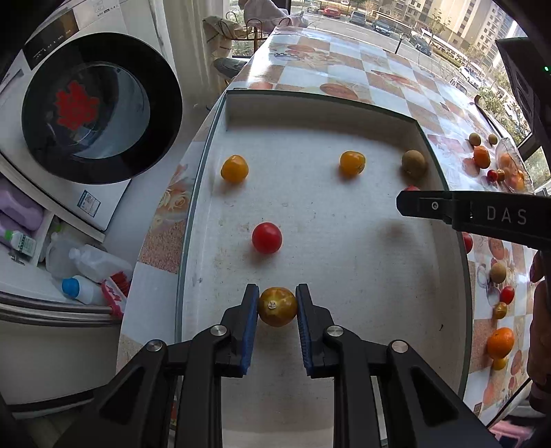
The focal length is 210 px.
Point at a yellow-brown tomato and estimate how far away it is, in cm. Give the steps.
Location: (277, 306)
Endpoints: (277, 286), (277, 327)
Apparent span = 327 - 286 = 41 px
Physical span: about 2.2 cm
Depth = focal length * physical span / apparent span = 210 * 2.2 / 41 = 11.3 cm
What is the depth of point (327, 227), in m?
0.157
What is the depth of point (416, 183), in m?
0.181
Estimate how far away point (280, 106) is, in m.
0.182
